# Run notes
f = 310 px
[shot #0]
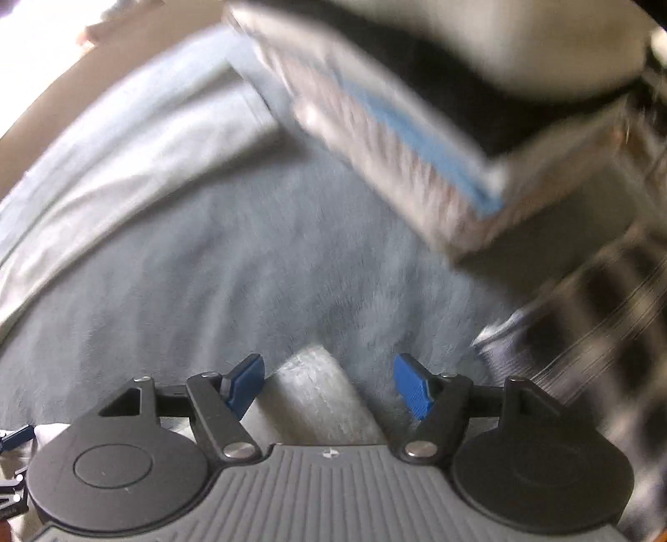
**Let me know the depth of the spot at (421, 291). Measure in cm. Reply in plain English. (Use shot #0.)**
Looking through the camera, the spot at (421, 291) is about 21.1 cm away.

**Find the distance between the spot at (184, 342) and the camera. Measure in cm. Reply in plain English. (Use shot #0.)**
The depth of the spot at (184, 342) is 22.1 cm.

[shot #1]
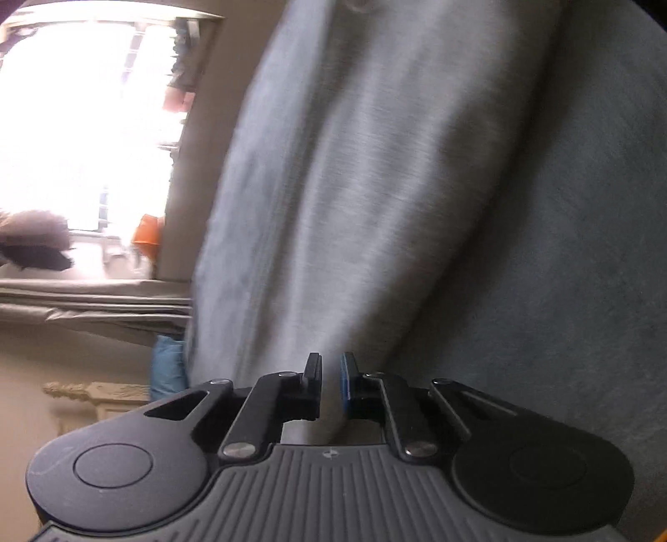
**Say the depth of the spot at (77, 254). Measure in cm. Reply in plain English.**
From where the picture was taken, the spot at (77, 254) is about 159.3 cm away.

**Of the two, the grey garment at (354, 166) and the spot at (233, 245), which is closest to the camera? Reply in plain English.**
Between the grey garment at (354, 166) and the spot at (233, 245), the one more in the foreground is the grey garment at (354, 166).

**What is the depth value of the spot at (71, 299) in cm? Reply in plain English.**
As far as I can tell, the spot at (71, 299) is 122.9 cm from the camera.

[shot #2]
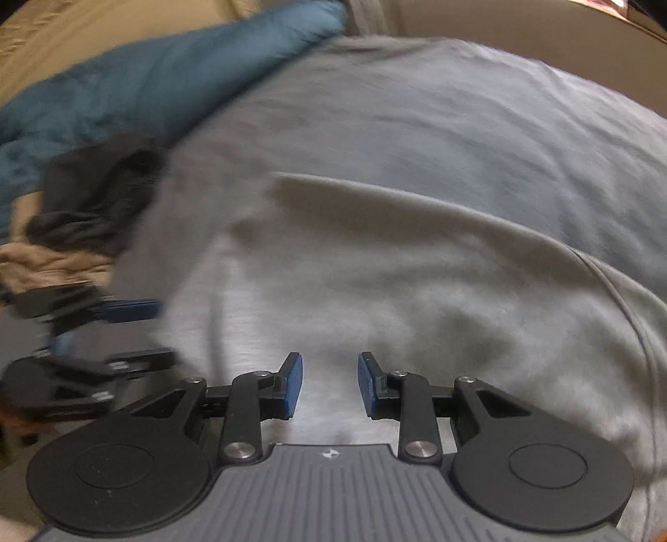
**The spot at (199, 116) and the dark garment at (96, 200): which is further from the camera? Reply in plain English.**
Of the pair the spot at (199, 116) and the dark garment at (96, 200), the one farther out is the spot at (199, 116).

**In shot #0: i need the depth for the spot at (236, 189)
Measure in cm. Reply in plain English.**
Looking through the camera, the spot at (236, 189) is about 27.3 cm away.

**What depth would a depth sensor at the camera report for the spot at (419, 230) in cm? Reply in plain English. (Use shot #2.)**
The spot at (419, 230) lies at roughly 21.9 cm from the camera.

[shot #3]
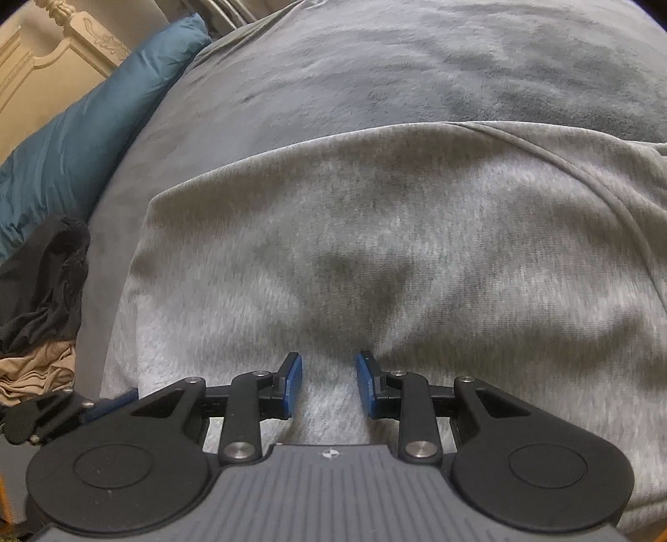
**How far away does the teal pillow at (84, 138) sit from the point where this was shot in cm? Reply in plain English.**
The distance between the lens and the teal pillow at (84, 138) is 44.4 cm.

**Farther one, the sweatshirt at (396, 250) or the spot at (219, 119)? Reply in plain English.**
Of the sweatshirt at (396, 250) and the spot at (219, 119), the more remote from the camera is the spot at (219, 119).

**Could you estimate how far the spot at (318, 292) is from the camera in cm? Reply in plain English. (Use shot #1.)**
From where the picture was taken, the spot at (318, 292) is about 20.1 cm away.

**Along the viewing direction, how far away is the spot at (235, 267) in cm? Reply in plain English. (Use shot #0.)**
The estimated depth of the spot at (235, 267) from the camera is 23.9 cm.

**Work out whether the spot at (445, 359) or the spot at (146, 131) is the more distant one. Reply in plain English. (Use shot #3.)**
Comparing the spot at (146, 131) and the spot at (445, 359), the more distant object is the spot at (146, 131).

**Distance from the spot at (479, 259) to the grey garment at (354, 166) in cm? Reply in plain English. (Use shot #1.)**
The distance separating the grey garment at (354, 166) and the spot at (479, 259) is roughly 10.3 cm.

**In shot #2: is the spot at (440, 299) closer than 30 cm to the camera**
yes

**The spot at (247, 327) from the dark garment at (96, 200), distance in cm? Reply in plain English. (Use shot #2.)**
The distance of the spot at (247, 327) from the dark garment at (96, 200) is about 41.6 cm.

